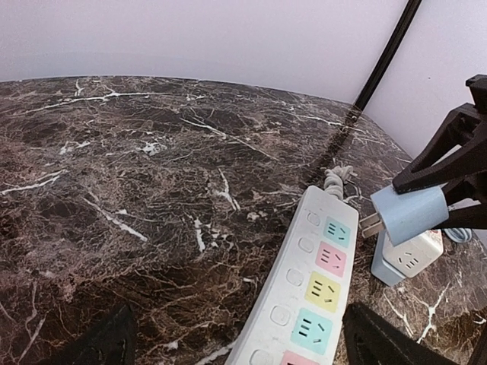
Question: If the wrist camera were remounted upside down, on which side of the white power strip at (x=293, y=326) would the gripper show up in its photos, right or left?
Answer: right

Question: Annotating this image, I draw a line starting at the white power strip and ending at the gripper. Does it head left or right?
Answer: left

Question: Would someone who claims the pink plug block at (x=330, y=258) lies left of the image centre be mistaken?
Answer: yes

